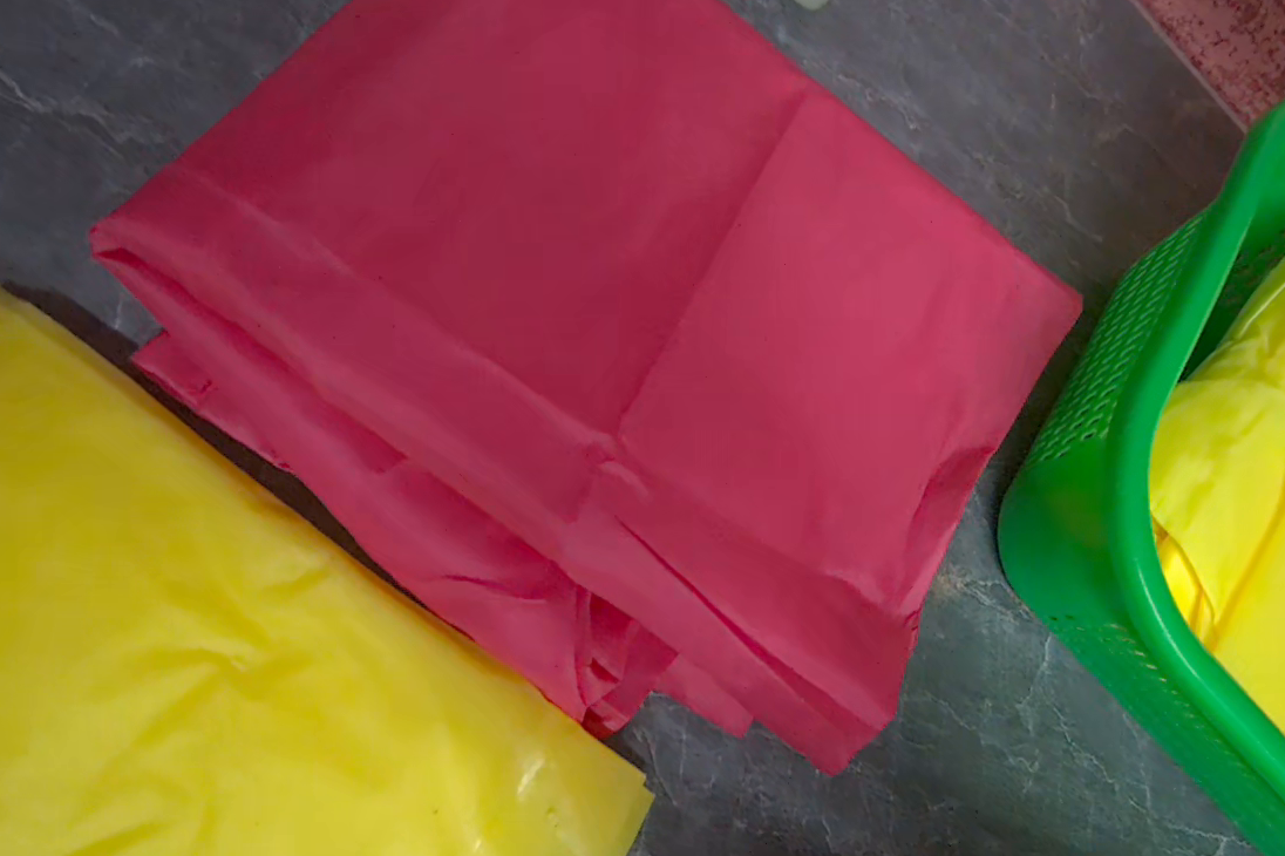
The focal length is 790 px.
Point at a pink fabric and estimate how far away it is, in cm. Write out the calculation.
Location: (541, 269)
Opposite edges: (285, 66), (924, 592)
Span in pixels = √((924 − 285)² + (592 − 66)²) = 828 px
Physical span ≈ 25.7 cm
Distance from the camera = focal length × physical span / span in pixels = 790 × 25.7 / 828 = 24.5 cm
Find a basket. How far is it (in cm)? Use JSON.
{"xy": [1080, 557], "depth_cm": 29.4}
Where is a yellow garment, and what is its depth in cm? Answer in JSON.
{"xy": [8, 704], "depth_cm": 19.7}
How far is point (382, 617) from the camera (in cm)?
22.8
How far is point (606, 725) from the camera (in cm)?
25.8
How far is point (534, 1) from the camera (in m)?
0.26
